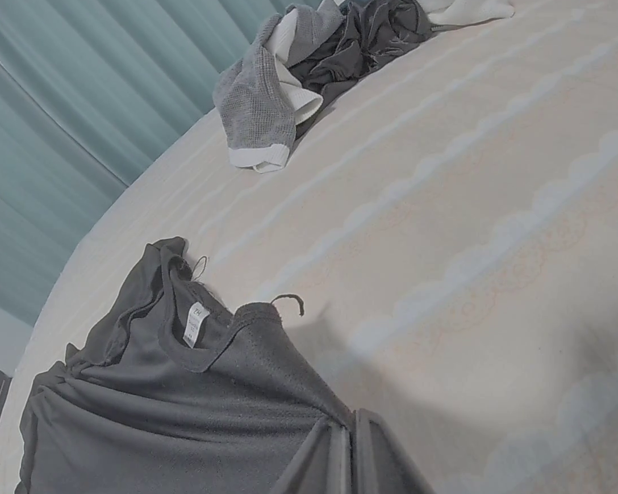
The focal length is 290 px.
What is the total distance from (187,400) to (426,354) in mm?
145

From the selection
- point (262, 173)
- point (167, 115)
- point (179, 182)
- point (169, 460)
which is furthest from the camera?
point (167, 115)

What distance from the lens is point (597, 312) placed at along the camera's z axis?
76mm

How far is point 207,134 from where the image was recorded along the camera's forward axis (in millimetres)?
725

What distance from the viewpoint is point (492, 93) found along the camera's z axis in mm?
190

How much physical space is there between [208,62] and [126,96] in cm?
45.1

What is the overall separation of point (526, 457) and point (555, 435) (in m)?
0.01

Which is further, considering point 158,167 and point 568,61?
point 158,167

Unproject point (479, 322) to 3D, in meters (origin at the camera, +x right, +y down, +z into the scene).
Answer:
(0.069, 0.030, 0.104)

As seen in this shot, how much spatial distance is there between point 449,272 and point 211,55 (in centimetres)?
159.5

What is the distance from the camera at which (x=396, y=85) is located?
11.47 inches

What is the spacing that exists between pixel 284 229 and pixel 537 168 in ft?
0.57

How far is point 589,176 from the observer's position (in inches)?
4.18

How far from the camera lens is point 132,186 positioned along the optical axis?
3.824ft

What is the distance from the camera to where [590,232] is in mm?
93

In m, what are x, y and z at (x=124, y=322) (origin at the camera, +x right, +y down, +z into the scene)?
(-0.195, 0.076, 0.280)

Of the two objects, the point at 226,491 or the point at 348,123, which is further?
the point at 348,123

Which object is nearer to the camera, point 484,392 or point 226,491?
point 484,392

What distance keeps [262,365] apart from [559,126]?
21.1cm

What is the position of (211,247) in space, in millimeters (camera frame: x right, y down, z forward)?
(-97, 0, 288)

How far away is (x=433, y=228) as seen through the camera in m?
0.15

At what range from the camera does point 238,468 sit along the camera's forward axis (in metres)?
0.12

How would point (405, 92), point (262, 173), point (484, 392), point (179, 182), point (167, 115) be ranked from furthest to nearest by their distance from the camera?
point (167, 115), point (179, 182), point (262, 173), point (405, 92), point (484, 392)
